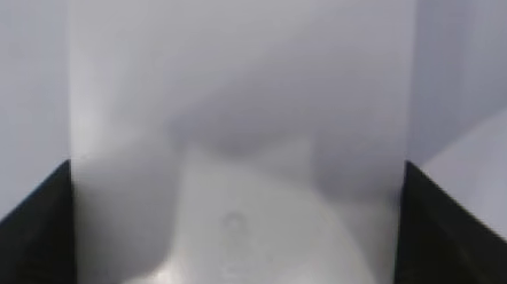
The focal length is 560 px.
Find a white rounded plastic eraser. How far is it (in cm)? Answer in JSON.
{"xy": [242, 24], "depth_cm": 10.0}
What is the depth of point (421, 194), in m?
0.099
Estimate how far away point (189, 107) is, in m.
0.102
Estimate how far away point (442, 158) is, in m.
0.136
